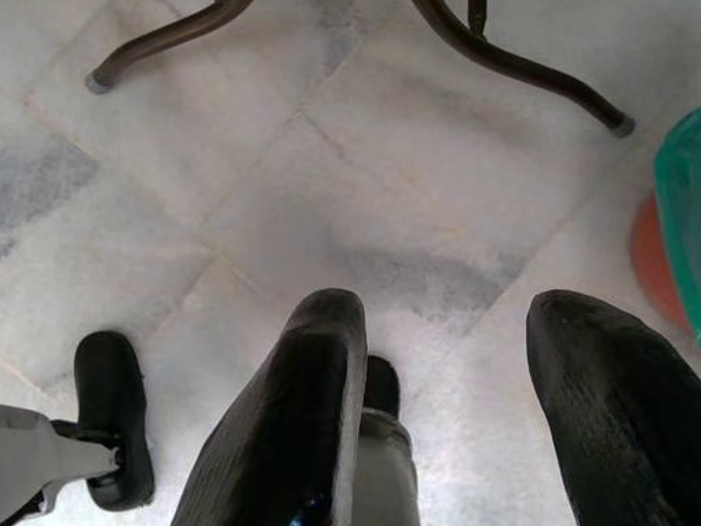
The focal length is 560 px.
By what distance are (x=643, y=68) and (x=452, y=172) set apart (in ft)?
0.87

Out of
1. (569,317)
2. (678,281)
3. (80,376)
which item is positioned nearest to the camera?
(569,317)

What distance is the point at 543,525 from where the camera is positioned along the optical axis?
23.42 inches

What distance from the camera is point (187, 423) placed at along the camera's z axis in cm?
62.3

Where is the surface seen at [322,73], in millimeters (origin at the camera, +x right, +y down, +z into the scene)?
(-33, -225, 660)

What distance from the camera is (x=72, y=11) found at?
0.69 meters

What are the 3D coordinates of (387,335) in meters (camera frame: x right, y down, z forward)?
(0.042, 0.082, 0.626)

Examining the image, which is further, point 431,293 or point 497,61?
point 431,293

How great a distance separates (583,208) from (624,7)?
25.5cm

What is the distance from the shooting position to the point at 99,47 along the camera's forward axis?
67.7cm

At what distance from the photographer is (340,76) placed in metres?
0.66

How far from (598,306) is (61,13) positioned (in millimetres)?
784

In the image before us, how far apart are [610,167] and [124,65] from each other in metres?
0.56

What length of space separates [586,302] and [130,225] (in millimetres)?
637

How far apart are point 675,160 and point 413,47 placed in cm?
33.2

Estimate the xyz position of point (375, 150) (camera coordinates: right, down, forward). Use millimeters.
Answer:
(29, -131, 649)

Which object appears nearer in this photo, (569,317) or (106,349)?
(569,317)

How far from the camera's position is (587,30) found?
65.5 cm

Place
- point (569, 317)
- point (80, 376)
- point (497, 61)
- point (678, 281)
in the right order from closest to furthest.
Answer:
point (569, 317)
point (678, 281)
point (497, 61)
point (80, 376)

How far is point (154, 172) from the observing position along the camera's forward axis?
656 mm

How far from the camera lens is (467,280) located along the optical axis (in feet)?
2.06

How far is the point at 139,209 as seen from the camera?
652 mm
